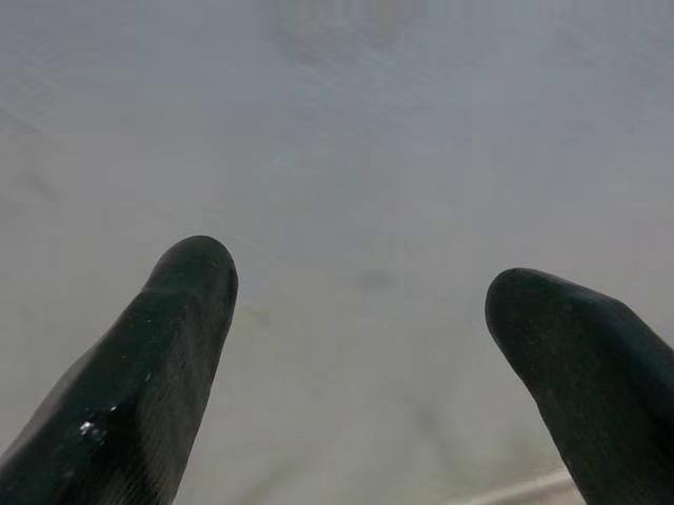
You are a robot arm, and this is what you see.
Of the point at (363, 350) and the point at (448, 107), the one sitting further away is the point at (363, 350).
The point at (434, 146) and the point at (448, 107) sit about 2 centimeters from each other.
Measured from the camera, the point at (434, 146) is 21 centimeters away.
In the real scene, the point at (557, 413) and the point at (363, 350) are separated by 23 centimeters, point to point.
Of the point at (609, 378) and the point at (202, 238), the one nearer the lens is the point at (609, 378).
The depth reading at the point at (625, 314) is 7 centimeters.
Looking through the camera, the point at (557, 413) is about 8 centimeters away.
